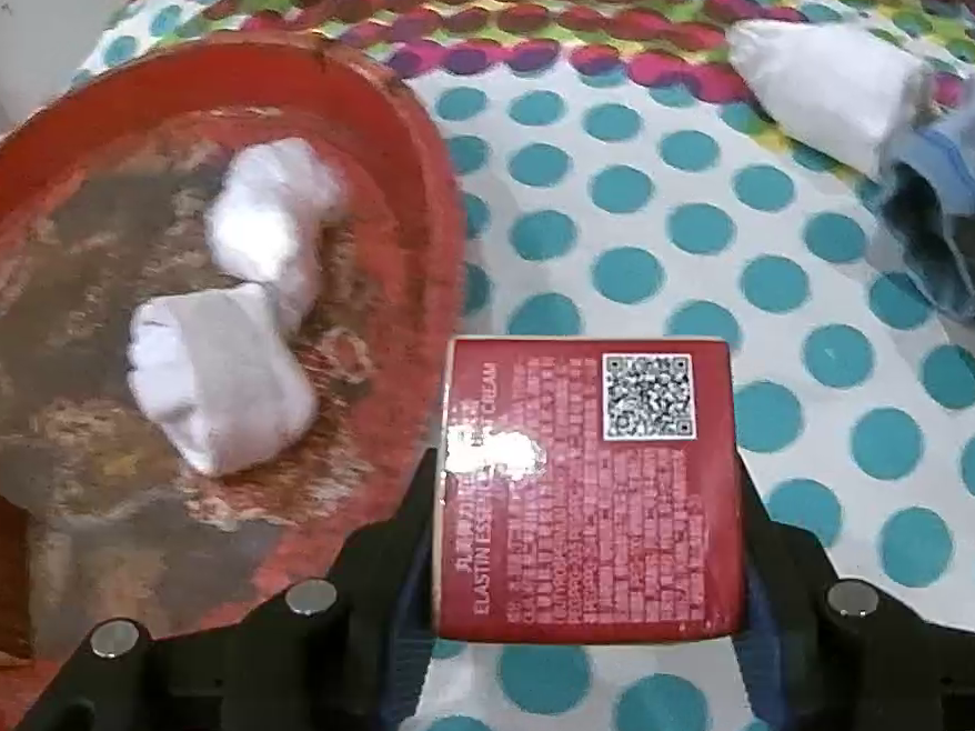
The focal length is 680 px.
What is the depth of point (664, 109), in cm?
28.4
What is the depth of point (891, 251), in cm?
23.3
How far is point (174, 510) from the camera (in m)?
0.186
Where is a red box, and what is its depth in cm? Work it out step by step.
Location: (593, 484)
Edges: (435, 491), (741, 491)
Size in pixels = 741 - 435 = 306 px
Physical size ≈ 4.2 cm
Distance = focal length · physical size / size in pixels = 680 · 4.2 / 306 = 9.3 cm
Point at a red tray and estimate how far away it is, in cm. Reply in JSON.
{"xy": [438, 184], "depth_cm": 20.9}
